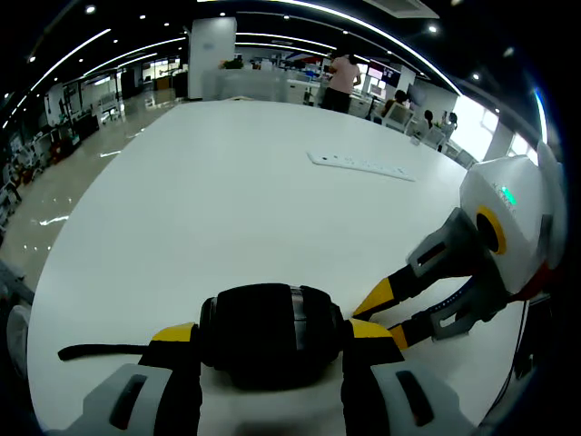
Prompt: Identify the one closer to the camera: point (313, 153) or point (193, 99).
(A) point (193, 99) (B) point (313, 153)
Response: (B)

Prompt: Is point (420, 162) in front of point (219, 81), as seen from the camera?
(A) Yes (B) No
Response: (A)

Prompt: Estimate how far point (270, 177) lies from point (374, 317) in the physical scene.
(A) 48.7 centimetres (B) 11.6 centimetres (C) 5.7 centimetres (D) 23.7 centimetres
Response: (D)

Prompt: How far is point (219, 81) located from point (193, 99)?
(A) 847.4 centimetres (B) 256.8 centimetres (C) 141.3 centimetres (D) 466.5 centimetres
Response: (D)

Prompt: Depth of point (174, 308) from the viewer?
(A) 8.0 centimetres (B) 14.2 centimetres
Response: (B)

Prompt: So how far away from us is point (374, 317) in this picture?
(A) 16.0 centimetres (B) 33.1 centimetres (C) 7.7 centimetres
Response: (A)

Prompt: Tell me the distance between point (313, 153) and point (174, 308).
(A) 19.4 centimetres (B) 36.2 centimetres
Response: (B)

